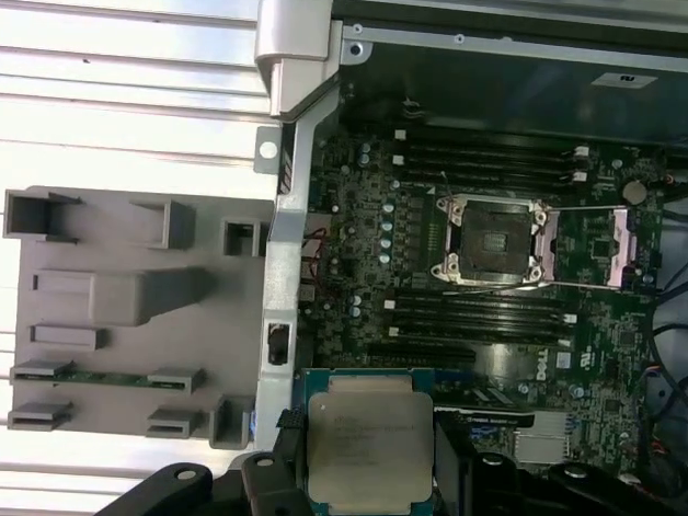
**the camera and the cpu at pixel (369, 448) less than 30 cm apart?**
yes

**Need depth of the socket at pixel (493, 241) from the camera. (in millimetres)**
361 mm

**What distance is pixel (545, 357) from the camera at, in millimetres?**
366 mm

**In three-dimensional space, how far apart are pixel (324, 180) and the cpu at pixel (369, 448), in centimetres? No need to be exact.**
25 cm

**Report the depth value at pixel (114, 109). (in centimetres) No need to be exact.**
37 cm

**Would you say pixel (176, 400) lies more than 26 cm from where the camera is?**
yes

